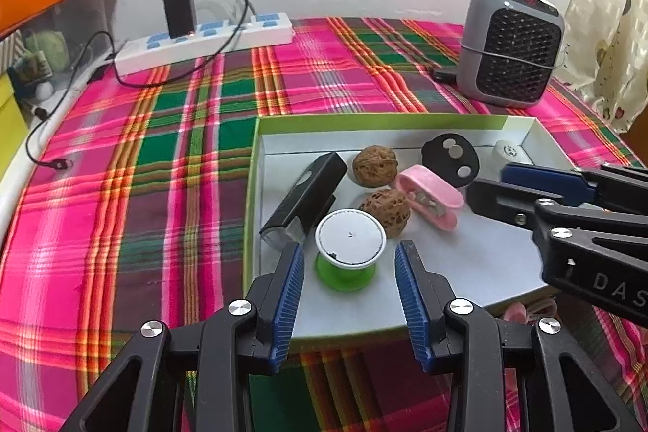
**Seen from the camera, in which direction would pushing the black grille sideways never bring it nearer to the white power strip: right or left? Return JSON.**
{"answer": "right"}

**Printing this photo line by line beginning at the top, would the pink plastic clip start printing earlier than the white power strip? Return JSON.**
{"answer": "no"}

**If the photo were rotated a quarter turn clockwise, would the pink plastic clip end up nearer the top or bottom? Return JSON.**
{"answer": "bottom"}

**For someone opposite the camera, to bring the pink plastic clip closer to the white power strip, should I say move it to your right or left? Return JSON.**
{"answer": "right"}

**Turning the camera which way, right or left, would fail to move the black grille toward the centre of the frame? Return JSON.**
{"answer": "left"}

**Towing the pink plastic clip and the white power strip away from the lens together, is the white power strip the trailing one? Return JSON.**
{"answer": "no"}

